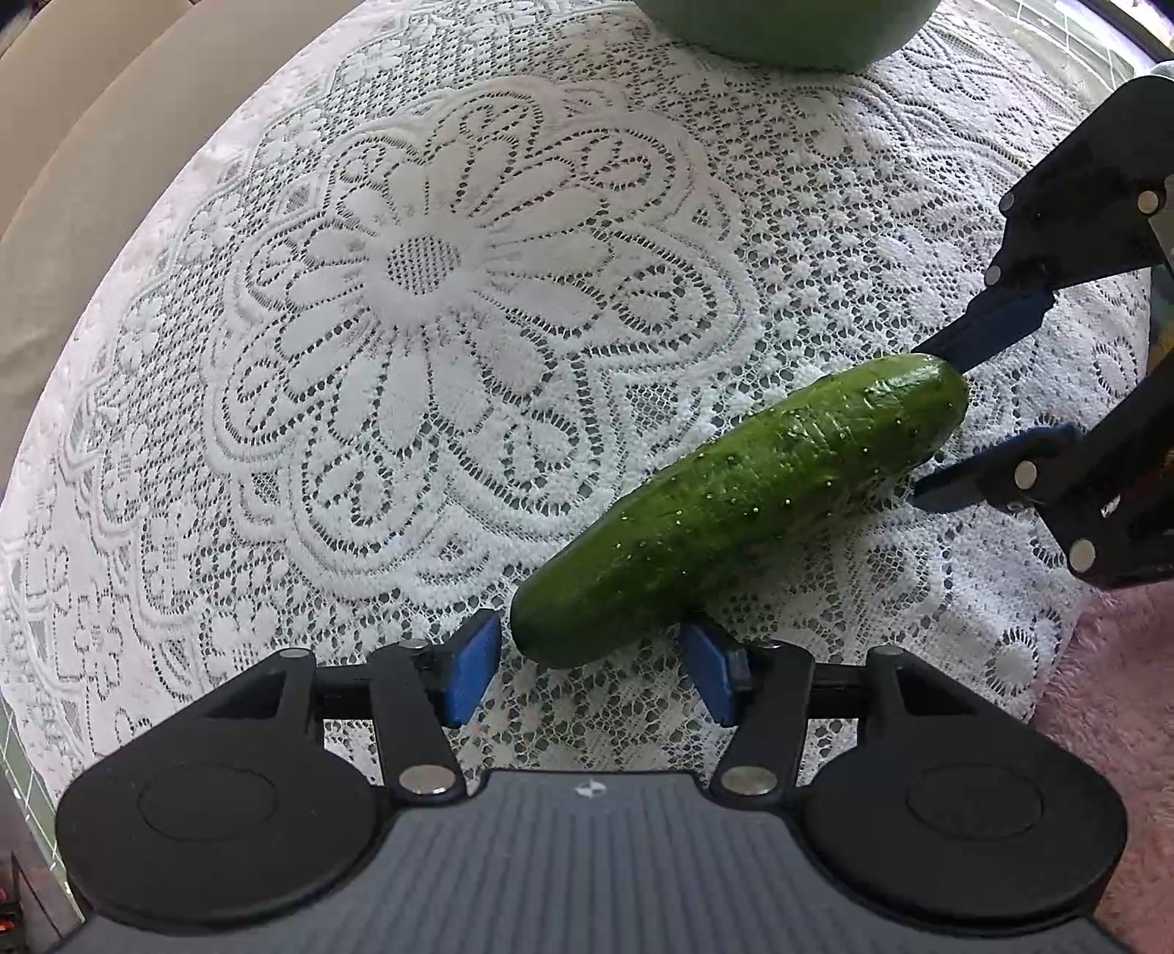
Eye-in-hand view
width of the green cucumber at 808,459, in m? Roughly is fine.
0.03 meters.

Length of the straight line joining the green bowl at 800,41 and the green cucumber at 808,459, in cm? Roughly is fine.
20 centimeters.

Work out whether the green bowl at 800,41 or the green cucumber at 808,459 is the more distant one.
The green bowl.

